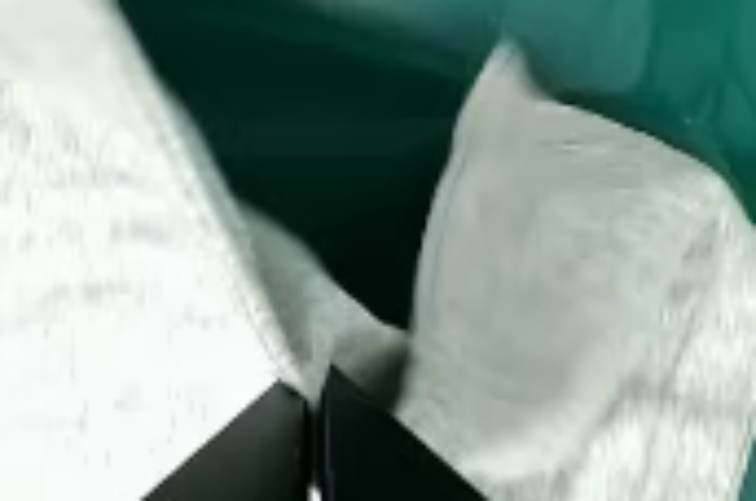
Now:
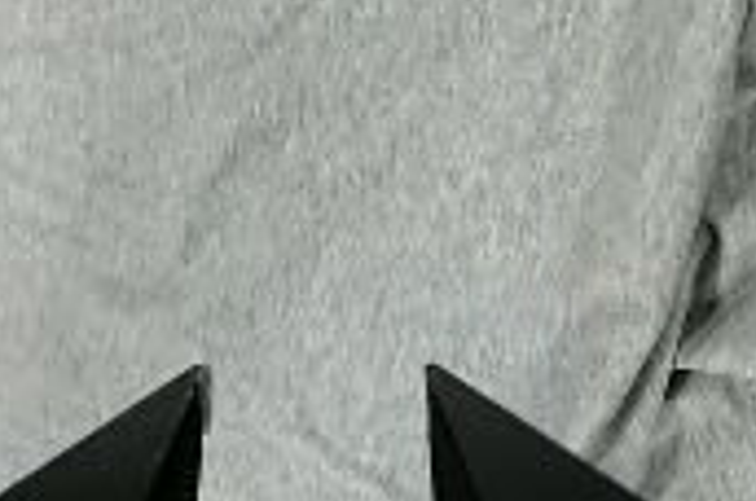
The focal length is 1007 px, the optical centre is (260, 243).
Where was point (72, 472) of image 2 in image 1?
on the gripper
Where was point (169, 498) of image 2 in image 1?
on the gripper
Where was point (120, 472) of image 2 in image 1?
on the gripper
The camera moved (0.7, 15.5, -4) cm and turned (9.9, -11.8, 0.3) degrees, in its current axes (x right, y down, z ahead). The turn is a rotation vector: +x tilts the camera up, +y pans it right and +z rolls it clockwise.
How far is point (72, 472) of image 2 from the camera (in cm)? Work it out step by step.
Same point in image 1: it moves with the camera, so can't triangulate
Estimated depth ≈ 12.5 cm
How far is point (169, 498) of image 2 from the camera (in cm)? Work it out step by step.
Same point in image 1: it moves with the camera, so can't triangulate
Estimated depth ≈ 14.0 cm
